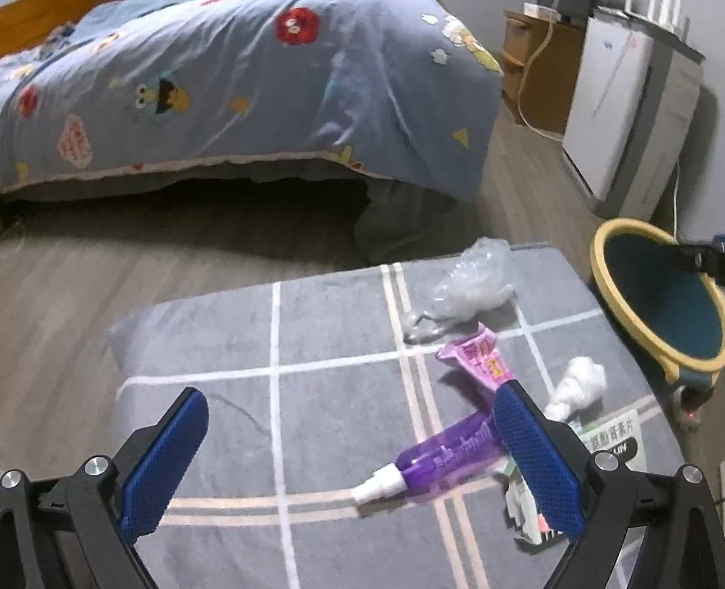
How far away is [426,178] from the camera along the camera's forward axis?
0.58 metres

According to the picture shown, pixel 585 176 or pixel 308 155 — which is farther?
pixel 585 176

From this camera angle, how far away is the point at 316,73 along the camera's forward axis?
1.657 ft

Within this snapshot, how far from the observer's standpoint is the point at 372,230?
0.72 m

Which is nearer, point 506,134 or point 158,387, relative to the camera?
point 158,387

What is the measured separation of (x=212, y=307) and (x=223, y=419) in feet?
0.41

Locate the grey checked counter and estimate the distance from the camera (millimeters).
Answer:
[323, 544], 209 millimeters

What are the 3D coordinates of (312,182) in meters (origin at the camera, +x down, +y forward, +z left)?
(-0.299, 0.919, 0.132)

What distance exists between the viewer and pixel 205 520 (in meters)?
0.21

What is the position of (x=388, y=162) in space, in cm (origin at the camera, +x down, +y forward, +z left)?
(-21.6, 55.7, -4.3)

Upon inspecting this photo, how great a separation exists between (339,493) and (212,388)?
0.14 m

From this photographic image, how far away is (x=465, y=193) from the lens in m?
0.60

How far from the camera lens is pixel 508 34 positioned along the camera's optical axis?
4.142ft

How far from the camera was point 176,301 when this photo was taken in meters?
0.35

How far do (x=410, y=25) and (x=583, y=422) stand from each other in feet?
1.92

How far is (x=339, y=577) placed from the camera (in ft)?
0.63

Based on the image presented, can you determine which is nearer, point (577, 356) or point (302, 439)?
point (302, 439)

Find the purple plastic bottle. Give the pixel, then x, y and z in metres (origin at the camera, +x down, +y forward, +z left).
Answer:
[445,457], at (0.115, 0.228, -0.059)

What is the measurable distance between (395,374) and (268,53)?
1.795 feet
